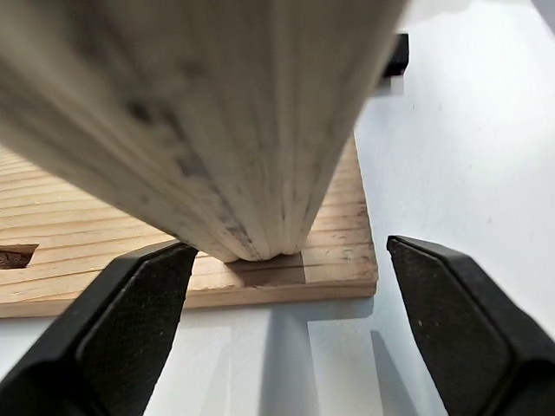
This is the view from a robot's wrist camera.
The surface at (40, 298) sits 12.2 cm from the camera.
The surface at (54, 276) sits 12.1 cm from the camera.
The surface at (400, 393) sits 10.8 cm from the camera.
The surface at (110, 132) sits 3.8 cm from the camera.
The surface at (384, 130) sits 17.7 cm from the camera.
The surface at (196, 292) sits 11.8 cm from the camera.
